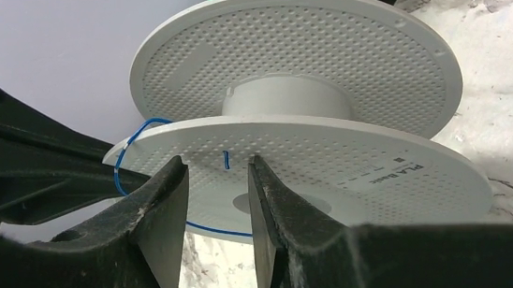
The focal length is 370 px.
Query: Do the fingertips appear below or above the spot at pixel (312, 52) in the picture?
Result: below
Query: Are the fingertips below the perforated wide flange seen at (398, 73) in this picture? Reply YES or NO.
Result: YES
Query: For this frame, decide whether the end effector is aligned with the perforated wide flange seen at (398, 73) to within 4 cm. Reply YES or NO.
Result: NO
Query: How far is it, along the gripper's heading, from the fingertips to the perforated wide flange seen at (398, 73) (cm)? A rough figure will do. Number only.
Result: 4
